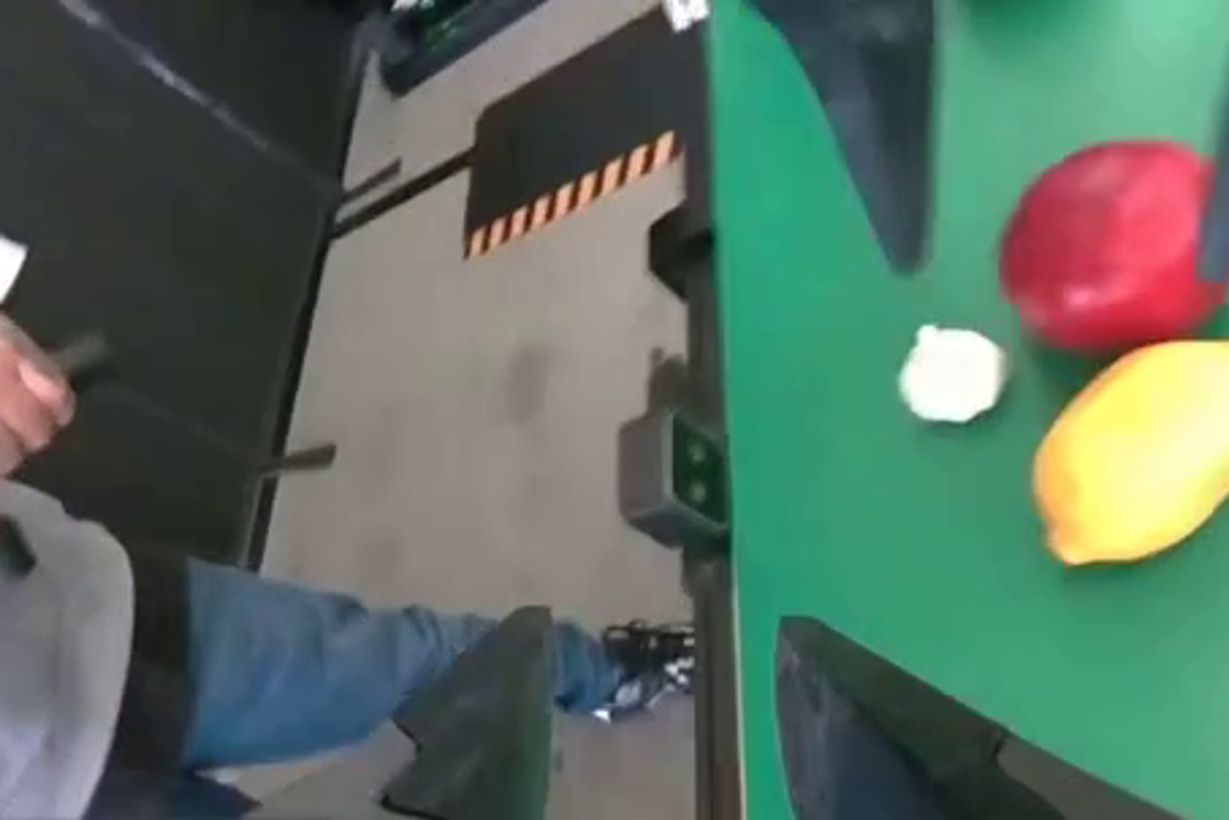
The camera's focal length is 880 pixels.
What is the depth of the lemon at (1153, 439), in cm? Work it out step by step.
Actual size ≈ 4.9 cm
Endpoints: (1093, 380), (1218, 504)
Size in pixels = √((1218 − 1093)² + (504 − 380)²) = 176 px
Depth = focal length × actual size / size in pixels = 880 × 4.9 / 176 = 24.5 cm
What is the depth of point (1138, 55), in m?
0.344
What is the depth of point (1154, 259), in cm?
26.2
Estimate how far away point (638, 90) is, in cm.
194.6
